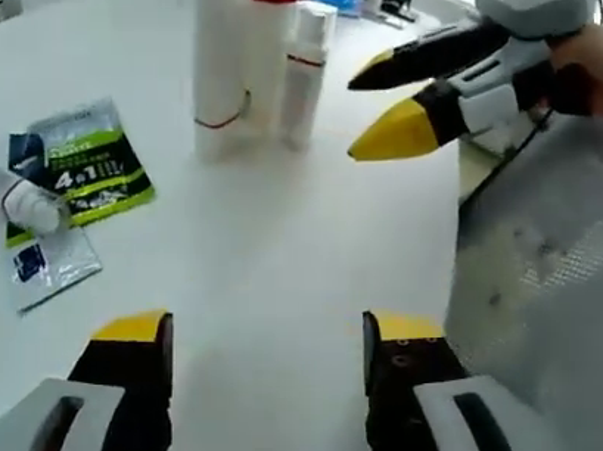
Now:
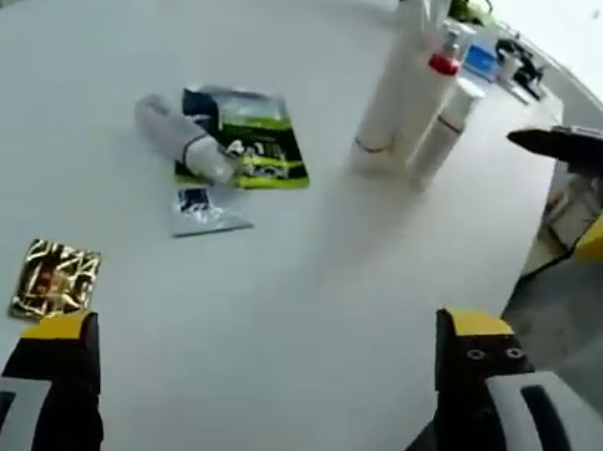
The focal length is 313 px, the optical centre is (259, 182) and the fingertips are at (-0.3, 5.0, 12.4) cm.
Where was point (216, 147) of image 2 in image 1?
[34, 191]
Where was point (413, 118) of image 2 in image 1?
[258, 70]
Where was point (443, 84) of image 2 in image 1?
[280, 16]
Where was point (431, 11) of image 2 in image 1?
out of view
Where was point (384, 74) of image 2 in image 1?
[197, 27]
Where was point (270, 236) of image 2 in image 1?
[127, 271]
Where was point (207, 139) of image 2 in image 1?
[21, 186]
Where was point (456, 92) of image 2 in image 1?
[300, 18]
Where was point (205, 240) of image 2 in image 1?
[56, 304]
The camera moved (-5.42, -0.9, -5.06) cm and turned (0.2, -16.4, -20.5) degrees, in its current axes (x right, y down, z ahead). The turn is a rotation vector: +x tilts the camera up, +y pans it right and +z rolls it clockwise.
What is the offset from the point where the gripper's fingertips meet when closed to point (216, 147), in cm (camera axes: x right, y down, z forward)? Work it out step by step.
Same point in image 1: (34, 191)
Lens distortion: too large to triangulate
Depth by eye ~ 25.4 cm
Right of the camera = (x - centre x) * depth / focal length = (216 - 259) * 25.4 / 313 = -3.5 cm
Down from the camera = (y - centre y) * depth / focal length = (147 - 182) * 25.4 / 313 = -2.8 cm
From the fingertips = (right, down, depth) - fingertips = (-3.5, -2.8, 25.4) - (-0.3, 5.0, 12.4) = (-3.2, -7.8, 13.0) cm
Would closing now pinch that exact spot? no
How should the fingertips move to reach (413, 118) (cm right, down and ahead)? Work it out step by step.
Same point in image 1: (258, 70)
Lens distortion: too large to triangulate
Depth by eye ~ 27.1 cm
Right of the camera ~ 14.8 cm
Down from the camera ~ -6.1 cm
From the fingertips = (right, down, depth) - fingertips = (14.8, -6.1, 27.1) - (-0.3, 5.0, 12.4) = (15.1, -11.1, 14.7) cm
Would closing now pinch that exact spot? no
